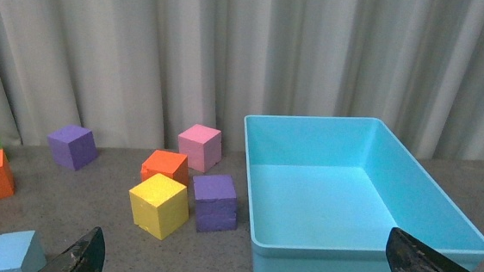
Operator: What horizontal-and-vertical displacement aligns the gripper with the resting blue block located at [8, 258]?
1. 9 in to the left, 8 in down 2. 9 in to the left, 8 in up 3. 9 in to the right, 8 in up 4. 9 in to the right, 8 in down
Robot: 1.
